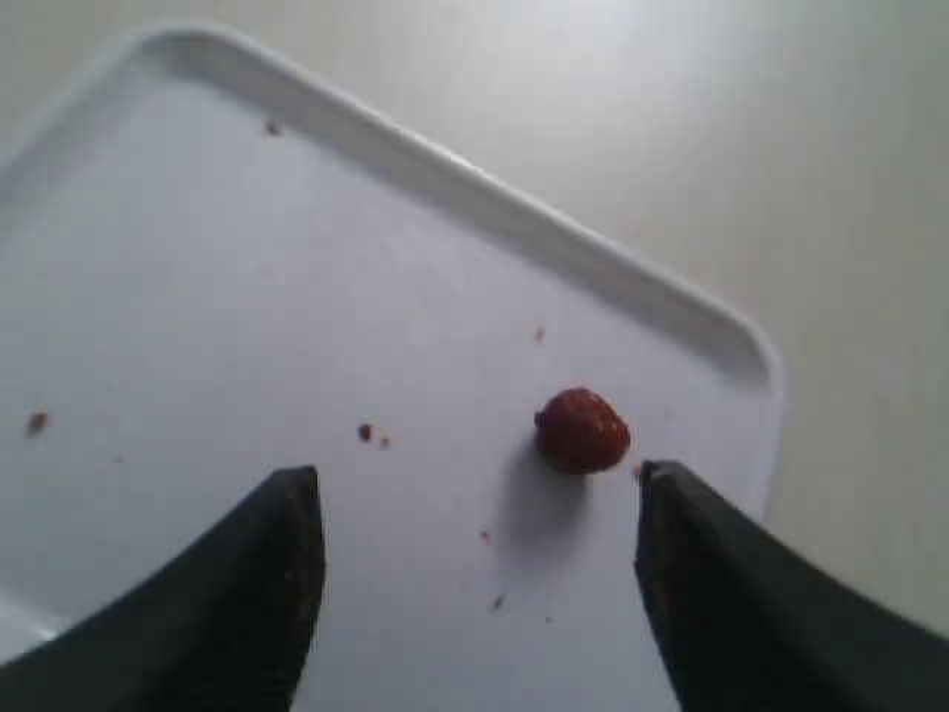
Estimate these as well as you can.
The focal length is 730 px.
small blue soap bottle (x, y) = Not visible
